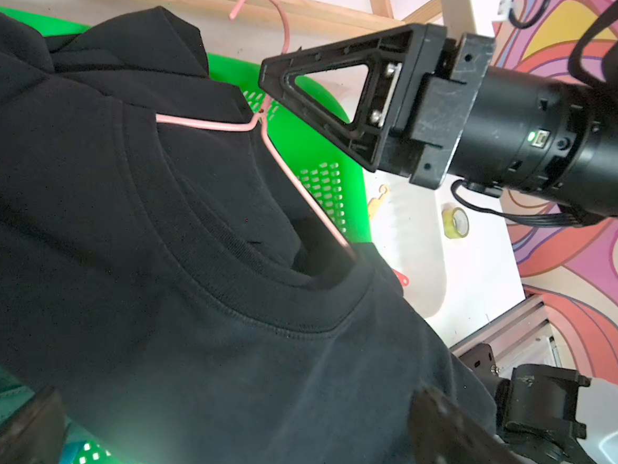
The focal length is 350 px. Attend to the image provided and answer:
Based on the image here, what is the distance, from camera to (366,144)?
0.20 metres

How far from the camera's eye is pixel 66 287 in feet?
0.46

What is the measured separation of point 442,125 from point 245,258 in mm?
109

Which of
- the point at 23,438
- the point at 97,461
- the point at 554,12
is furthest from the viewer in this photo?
the point at 554,12

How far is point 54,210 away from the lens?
136 millimetres

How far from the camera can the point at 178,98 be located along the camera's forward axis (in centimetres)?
19.7

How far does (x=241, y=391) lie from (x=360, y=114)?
0.14m

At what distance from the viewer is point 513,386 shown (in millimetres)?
458

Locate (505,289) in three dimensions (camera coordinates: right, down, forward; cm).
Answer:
(31.5, 8.6, 68.1)

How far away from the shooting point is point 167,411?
0.15 meters

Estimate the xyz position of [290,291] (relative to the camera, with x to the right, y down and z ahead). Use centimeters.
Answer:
(-1.0, 2.6, 17.4)

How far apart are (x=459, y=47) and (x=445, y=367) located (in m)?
0.17

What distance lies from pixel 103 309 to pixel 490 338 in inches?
24.18

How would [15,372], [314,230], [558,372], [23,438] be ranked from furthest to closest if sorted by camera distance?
[558,372]
[314,230]
[15,372]
[23,438]

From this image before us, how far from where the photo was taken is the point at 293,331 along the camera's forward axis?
6.82 inches

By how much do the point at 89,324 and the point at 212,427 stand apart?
0.226ft

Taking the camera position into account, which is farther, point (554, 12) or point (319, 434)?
point (554, 12)

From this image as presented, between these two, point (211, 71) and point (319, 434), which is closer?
point (319, 434)

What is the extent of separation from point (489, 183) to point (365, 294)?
0.09 metres

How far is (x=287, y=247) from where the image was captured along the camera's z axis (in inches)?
8.85

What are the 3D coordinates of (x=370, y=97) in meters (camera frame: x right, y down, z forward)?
(0.030, -0.066, 0.192)

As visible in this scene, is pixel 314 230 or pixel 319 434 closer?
pixel 319 434

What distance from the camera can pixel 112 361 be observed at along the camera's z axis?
5.62 inches
